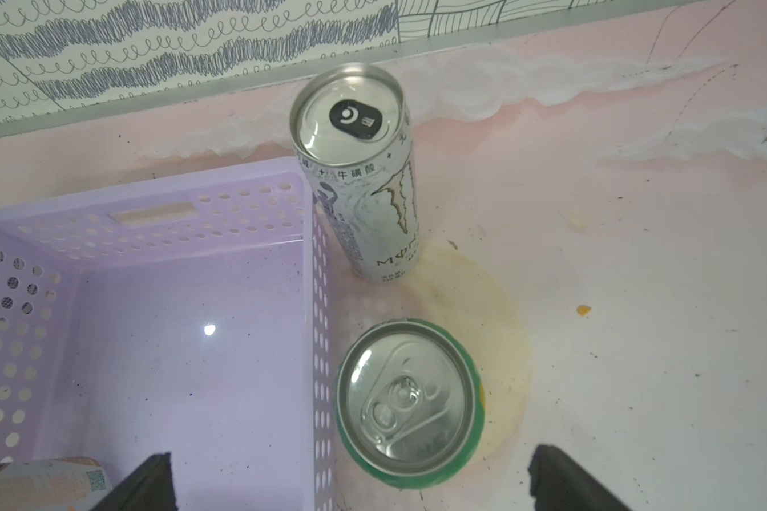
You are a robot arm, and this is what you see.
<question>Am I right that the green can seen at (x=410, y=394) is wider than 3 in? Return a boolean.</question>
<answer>false</answer>
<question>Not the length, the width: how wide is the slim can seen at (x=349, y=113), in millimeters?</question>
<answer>roughly 48 mm</answer>
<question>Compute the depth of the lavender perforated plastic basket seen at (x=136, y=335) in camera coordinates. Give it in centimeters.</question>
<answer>roughly 32 cm</answer>
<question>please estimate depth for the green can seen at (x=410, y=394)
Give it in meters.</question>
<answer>roughly 0.15 m</answer>
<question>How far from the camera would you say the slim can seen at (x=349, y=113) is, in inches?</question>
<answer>roughly 7 in</answer>
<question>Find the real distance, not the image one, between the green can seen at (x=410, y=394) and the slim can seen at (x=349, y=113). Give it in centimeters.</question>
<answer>roughly 12 cm</answer>
